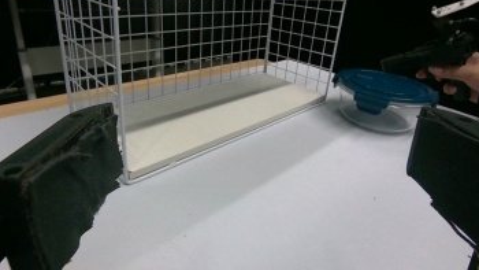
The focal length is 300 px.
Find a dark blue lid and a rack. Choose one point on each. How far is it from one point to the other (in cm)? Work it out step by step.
Dark blue lid: pixel (381, 88), depth: about 47.7 cm
Rack: pixel (208, 81), depth: about 57.8 cm
Difference in the image plane: about 28.7 cm
Depth difference = 57.8 - 47.7 = 10.1 cm
Total distance = sqrt(difference in the image plane^2 + depth difference^2) = sqrt(28.7^2 + 10.1^2) = 30.4 cm
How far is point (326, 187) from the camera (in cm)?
33.1
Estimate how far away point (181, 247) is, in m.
0.243
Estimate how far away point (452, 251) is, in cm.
26.2
